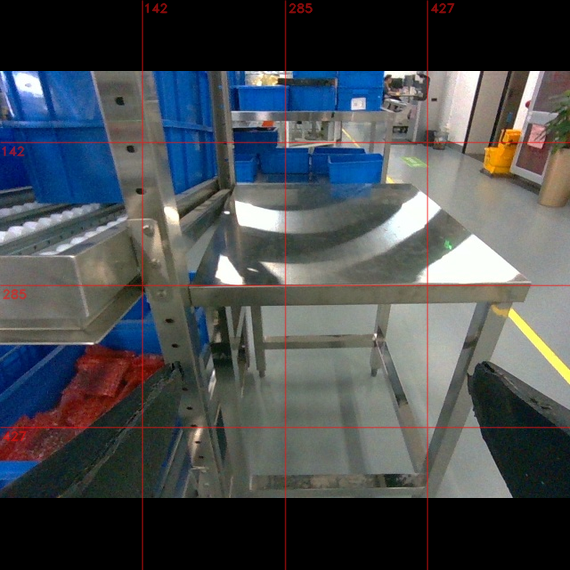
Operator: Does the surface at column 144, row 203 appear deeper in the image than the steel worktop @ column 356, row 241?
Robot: No
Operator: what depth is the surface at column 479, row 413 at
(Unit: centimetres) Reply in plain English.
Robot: 9.4 cm, roughly.
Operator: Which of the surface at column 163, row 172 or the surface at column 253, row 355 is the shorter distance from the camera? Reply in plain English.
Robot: The surface at column 163, row 172 sits closer.
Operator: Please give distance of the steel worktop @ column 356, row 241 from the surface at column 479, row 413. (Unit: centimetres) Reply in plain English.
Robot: About 64.1 cm apart.
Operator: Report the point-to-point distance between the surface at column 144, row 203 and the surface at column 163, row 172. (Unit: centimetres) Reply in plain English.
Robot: ~4.4 cm
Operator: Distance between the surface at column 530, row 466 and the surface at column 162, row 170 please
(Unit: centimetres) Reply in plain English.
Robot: About 46.0 cm apart.
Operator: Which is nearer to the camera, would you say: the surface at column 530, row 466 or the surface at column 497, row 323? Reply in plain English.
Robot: Looks like the surface at column 530, row 466.
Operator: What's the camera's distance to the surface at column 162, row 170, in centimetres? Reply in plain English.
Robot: That's 44.1 cm.
